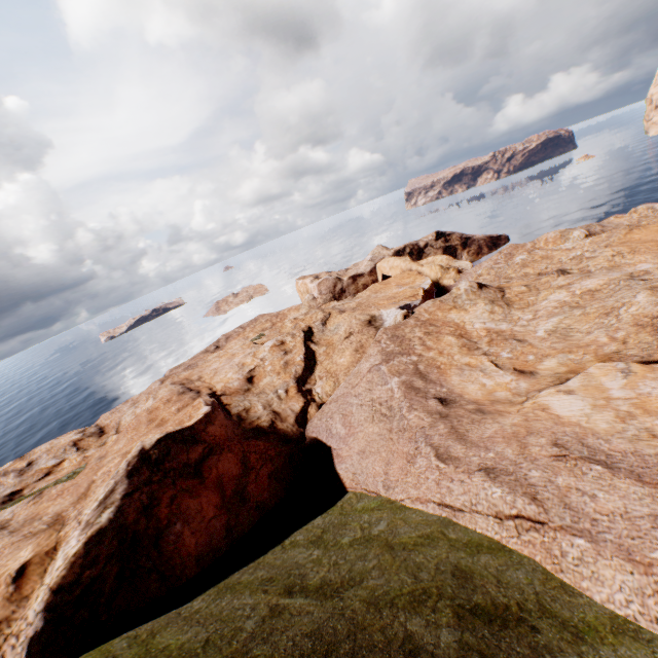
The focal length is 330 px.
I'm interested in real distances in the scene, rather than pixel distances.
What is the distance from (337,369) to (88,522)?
84.2 ft

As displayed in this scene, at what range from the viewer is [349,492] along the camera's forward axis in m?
21.4

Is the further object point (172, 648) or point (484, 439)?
point (484, 439)

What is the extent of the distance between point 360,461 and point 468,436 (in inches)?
313

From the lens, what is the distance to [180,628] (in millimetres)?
10969

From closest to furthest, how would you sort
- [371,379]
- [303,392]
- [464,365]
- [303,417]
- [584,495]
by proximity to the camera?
[584,495] → [464,365] → [371,379] → [303,417] → [303,392]

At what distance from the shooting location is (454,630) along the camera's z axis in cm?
1015

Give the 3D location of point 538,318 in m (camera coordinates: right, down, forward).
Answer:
(18.56, -0.96, 29.19)

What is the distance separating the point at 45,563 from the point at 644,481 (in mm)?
23876

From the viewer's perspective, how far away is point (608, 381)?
18531 mm

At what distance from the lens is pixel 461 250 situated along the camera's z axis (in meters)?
79.9

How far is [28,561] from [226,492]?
922 centimetres

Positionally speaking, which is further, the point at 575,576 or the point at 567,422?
the point at 567,422

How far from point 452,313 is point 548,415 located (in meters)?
18.7

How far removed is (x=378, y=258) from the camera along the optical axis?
76.6 m

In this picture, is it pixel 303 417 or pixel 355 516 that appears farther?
pixel 303 417

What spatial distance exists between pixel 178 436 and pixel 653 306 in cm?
3144

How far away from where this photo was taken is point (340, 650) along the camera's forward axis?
946cm

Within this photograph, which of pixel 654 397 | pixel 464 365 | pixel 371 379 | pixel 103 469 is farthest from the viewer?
pixel 371 379

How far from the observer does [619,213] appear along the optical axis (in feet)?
243

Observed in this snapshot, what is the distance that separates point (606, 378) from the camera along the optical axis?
18.8 meters

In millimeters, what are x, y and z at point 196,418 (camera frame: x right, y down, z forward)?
(-9161, 6238, 22812)

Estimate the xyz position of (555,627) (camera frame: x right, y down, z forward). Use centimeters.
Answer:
(717, 944, 1040)
